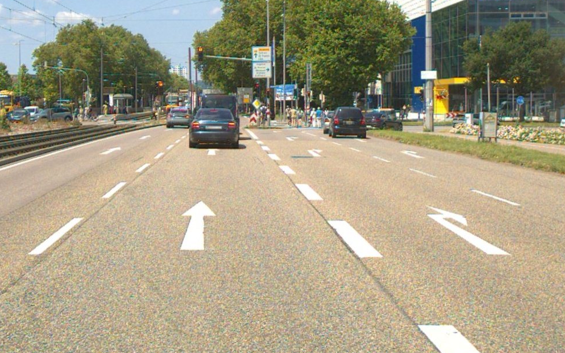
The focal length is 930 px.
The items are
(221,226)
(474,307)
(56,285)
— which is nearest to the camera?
(474,307)

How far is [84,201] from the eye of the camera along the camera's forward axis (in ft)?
48.0

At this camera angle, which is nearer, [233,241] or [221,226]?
[233,241]

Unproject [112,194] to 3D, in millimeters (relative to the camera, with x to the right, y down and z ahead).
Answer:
(-2888, 300, 15815)

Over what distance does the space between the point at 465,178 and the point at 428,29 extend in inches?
1693

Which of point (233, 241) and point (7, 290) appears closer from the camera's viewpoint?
point (7, 290)

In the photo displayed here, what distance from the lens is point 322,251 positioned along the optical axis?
984 centimetres

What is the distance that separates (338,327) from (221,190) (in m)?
10.2

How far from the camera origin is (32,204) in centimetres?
1430

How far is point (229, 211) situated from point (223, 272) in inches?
194

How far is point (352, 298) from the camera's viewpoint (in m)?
7.54

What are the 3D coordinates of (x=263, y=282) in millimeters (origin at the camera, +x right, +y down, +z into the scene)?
(-169, 870, 8174)

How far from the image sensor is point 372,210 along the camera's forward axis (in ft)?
45.7

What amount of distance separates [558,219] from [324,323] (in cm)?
756

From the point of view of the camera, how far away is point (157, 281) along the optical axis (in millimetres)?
8183

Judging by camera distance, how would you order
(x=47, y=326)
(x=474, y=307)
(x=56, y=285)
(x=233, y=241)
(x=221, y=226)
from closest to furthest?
(x=47, y=326) → (x=474, y=307) → (x=56, y=285) → (x=233, y=241) → (x=221, y=226)

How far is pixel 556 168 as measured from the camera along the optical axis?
2376 centimetres

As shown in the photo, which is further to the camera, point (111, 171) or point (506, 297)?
point (111, 171)

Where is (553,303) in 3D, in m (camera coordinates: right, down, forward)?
(2.12, 0.95, 7.53)

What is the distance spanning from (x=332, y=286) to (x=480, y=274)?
1.59m

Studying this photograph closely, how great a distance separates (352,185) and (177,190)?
370 centimetres

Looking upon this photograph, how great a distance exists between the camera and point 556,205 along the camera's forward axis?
15.3 m

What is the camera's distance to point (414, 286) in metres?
8.07
